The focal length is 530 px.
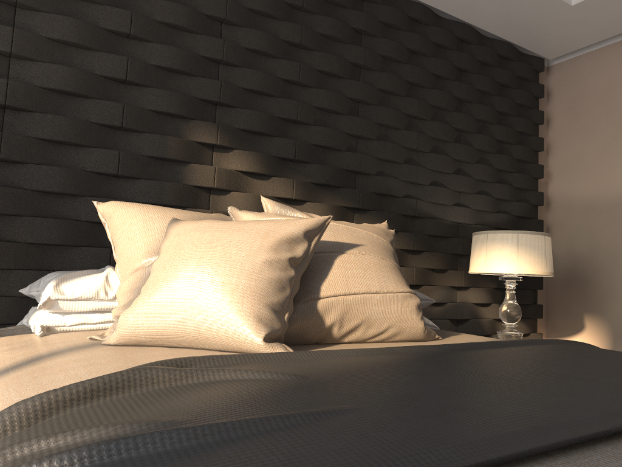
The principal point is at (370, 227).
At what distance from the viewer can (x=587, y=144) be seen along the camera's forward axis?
148 inches

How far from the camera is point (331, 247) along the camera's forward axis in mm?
1647

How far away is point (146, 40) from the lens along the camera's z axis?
229 cm

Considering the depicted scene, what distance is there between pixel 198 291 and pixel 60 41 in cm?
144

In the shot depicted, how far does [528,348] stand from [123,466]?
1.14 m

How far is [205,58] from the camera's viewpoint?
2.45m

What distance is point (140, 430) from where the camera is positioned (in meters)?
0.66

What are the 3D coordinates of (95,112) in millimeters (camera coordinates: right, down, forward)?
(-1107, -465, 2155)

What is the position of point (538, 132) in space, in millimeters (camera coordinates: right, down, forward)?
(1235, -697, 3911)

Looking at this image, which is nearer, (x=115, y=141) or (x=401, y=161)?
(x=115, y=141)

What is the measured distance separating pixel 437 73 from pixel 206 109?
1.49 m

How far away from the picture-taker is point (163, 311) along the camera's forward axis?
4.29 feet

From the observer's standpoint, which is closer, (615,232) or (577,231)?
(615,232)

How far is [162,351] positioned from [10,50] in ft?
4.74

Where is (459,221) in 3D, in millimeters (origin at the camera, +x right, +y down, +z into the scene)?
(558, -41, 3320)

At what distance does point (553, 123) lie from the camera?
401cm

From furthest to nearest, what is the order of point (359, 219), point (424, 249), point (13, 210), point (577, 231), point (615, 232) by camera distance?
1. point (577, 231)
2. point (615, 232)
3. point (424, 249)
4. point (359, 219)
5. point (13, 210)

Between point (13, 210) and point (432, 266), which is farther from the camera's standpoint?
point (432, 266)

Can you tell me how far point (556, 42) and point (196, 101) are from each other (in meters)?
2.55

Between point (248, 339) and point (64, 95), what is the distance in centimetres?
148

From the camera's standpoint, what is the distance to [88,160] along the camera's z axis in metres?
2.13

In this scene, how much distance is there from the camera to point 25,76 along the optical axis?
2.03 meters

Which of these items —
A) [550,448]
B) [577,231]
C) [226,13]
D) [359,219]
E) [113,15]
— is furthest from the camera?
[577,231]
